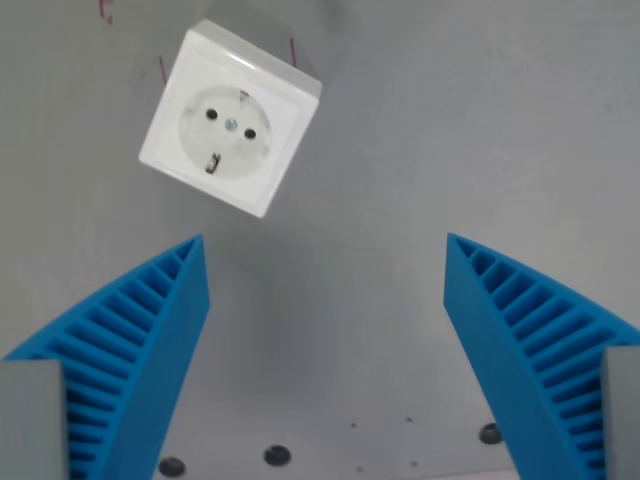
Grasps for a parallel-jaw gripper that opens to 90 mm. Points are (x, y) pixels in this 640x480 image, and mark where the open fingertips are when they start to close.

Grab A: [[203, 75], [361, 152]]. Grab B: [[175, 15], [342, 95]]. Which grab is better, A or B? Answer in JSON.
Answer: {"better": "B", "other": "finger_hits_object"}

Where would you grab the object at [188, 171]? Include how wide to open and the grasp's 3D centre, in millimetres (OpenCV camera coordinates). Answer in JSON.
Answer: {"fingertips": [[152, 74], [313, 156]], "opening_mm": 82, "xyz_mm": [-41, -61, 285]}

